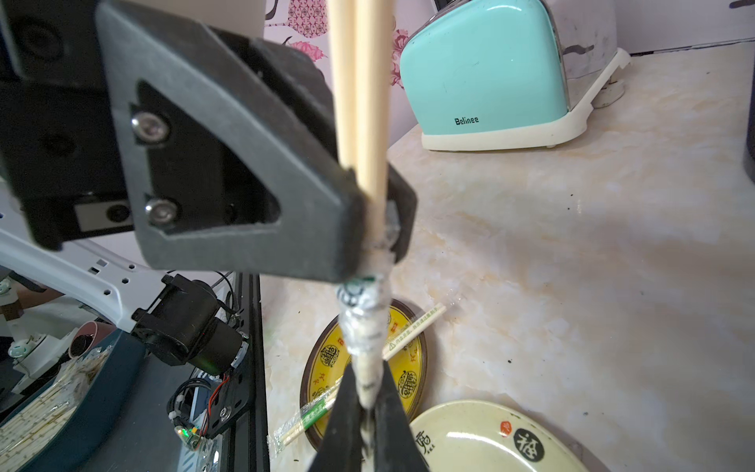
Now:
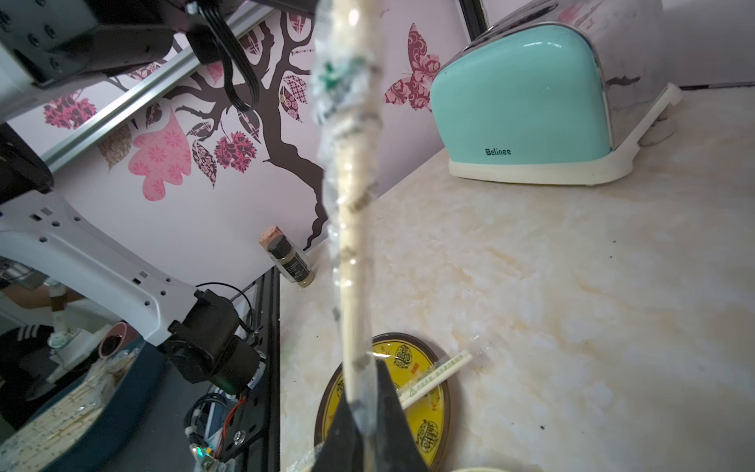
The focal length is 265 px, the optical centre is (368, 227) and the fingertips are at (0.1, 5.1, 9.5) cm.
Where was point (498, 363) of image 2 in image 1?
[470, 312]
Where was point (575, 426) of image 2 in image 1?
[537, 356]
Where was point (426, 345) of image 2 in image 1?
[404, 305]
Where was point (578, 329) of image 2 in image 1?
[539, 274]
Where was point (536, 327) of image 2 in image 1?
[503, 277]
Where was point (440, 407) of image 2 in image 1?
[418, 357]
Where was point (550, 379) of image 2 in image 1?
[516, 320]
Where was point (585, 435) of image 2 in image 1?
[546, 362]
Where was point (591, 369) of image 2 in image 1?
[551, 307]
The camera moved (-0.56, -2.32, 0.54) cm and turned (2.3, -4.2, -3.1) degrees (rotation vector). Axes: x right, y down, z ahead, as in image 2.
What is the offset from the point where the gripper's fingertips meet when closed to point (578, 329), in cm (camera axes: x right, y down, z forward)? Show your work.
Same point in image 1: (539, 274)
Lens distortion: small, but non-square pixels can throw off triangulation
Depth by eye ~ 23.7 cm
Right of the camera ~ 18.9 cm
Down from the camera ~ 8.6 cm
Offset = (right, down, depth) - fingertips = (18.9, 8.6, 23.7) - (0.1, 5.1, 9.5) = (18.8, 3.5, 14.2) cm
Between the fingers? no
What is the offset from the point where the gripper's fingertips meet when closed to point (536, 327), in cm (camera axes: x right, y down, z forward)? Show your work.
Same point in image 1: (503, 277)
Lens distortion: small, but non-square pixels can throw off triangulation
Depth by eye ~ 25.6 cm
Right of the camera ~ 16.4 cm
Down from the camera ~ 9.1 cm
Offset = (right, down, depth) - fingertips = (16.4, 9.1, 25.6) - (0.1, 5.1, 9.5) = (16.3, 4.0, 16.1) cm
Between the fingers? no
